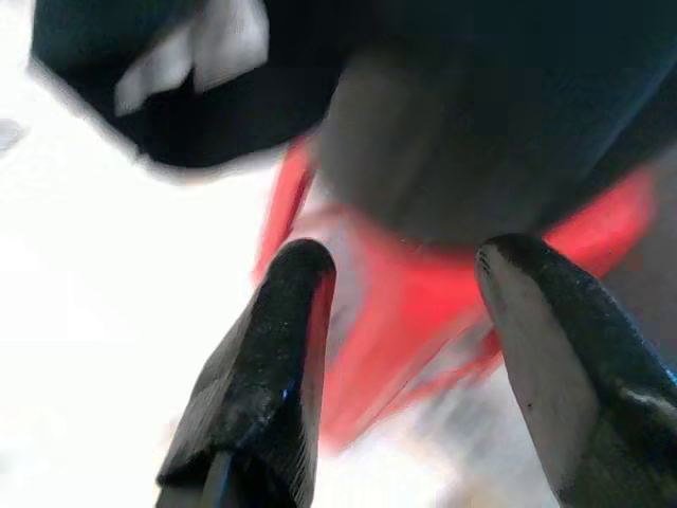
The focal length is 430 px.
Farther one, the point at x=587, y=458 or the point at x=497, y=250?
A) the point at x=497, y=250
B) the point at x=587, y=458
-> A
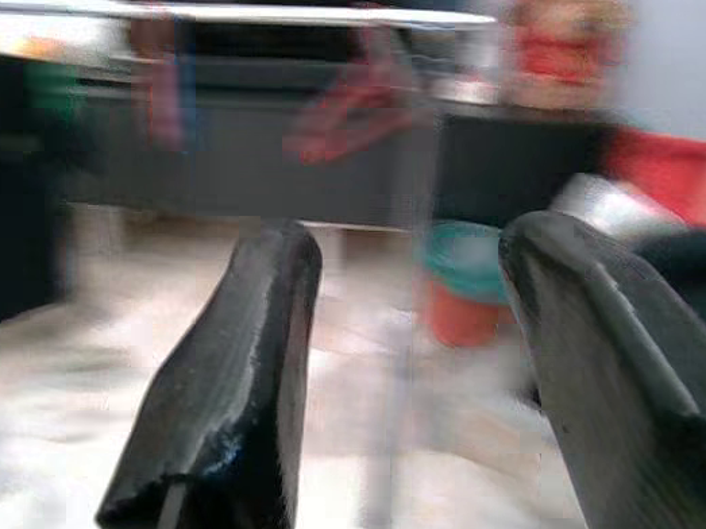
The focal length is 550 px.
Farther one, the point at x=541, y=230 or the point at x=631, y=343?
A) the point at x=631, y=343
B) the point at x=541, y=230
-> B
